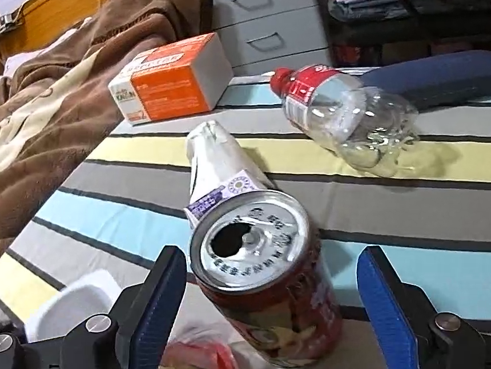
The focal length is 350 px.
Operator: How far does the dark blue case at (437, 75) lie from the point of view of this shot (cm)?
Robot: 27.7 cm
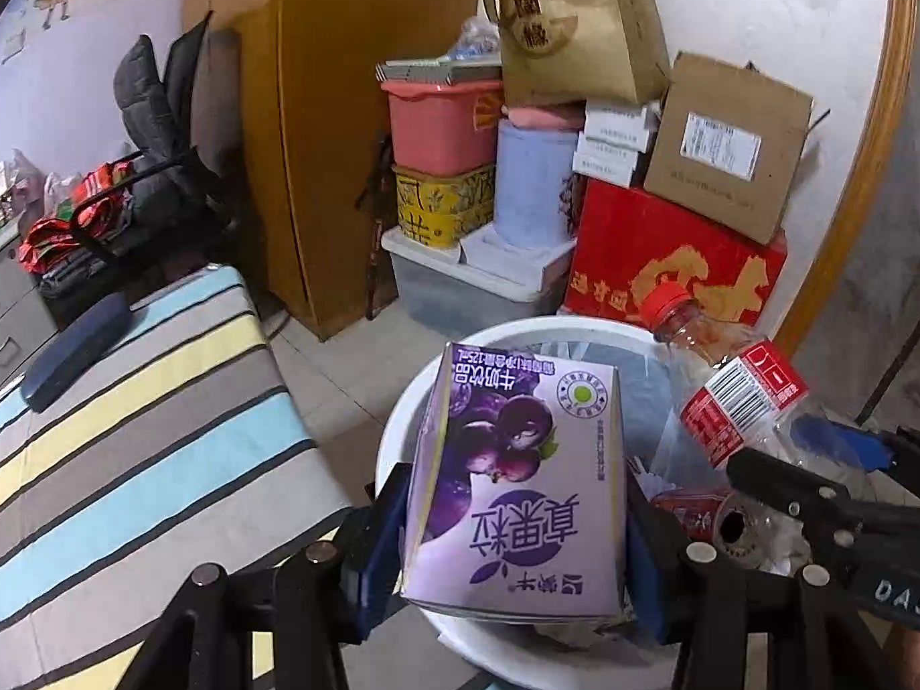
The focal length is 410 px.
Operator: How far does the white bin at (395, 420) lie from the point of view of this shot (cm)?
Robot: 21.5 cm
